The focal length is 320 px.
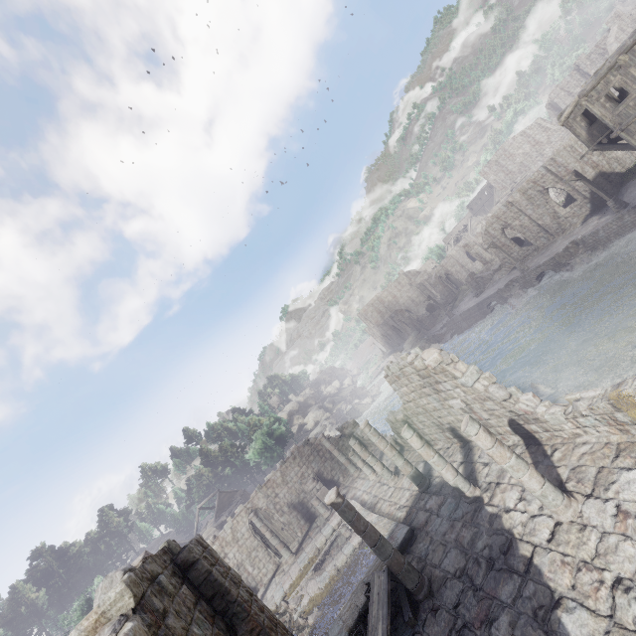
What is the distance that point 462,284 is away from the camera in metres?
61.5

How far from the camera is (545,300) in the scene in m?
29.2

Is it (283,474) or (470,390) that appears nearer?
(470,390)

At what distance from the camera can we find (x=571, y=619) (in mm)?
6441

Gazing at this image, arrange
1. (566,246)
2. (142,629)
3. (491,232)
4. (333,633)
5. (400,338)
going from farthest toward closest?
1. (400,338)
2. (491,232)
3. (566,246)
4. (333,633)
5. (142,629)

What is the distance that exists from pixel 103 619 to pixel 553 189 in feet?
209

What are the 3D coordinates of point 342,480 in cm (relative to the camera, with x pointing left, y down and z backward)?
(-198, 1319, -2581)

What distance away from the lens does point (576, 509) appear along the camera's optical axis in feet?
26.2

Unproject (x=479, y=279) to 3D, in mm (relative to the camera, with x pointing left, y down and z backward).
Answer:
(-23486, -5564, -46250)

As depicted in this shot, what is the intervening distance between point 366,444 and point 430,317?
38424 millimetres

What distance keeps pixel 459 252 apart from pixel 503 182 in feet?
45.2

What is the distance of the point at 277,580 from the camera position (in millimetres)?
20516

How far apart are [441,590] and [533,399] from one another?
6494 mm

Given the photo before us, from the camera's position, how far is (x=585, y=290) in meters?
24.5

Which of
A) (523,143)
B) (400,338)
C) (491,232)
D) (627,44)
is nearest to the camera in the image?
(627,44)

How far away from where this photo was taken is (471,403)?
40.4ft

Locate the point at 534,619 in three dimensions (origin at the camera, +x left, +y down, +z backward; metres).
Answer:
(-4.74, 6.61, -6.97)

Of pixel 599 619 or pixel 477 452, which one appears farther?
pixel 477 452

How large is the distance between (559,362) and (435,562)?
1609cm

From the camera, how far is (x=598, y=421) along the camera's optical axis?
883 centimetres

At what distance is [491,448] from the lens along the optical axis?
27.3 ft

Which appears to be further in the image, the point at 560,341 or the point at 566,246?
the point at 566,246

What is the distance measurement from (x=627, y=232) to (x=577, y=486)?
26284 millimetres
